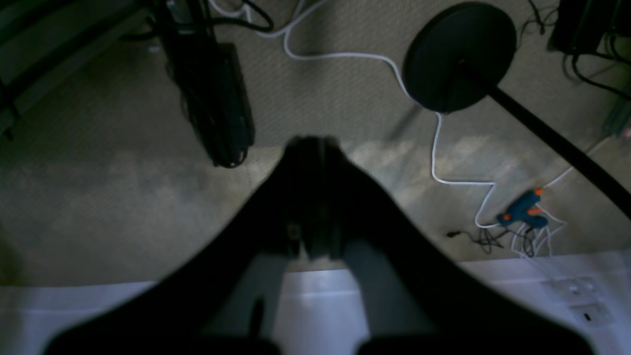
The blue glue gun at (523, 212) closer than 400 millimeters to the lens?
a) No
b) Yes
a) No
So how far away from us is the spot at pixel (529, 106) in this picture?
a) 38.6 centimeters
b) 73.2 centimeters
b) 73.2 centimeters
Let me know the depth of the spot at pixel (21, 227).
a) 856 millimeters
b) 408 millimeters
a) 856 millimeters
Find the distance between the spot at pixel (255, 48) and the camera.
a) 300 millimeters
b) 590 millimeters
b) 590 millimeters
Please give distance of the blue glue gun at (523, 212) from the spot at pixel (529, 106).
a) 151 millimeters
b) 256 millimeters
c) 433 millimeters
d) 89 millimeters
c) 433 millimeters
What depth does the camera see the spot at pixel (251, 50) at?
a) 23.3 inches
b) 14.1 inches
a) 23.3 inches
